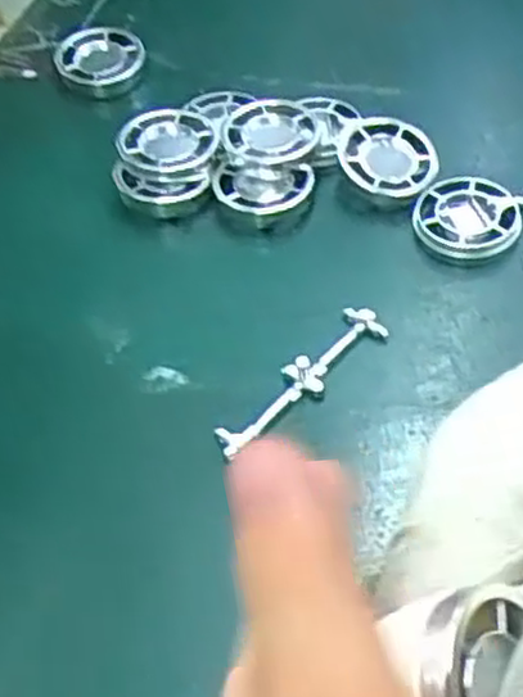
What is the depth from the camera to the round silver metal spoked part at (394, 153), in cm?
37.2
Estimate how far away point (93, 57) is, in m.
0.430
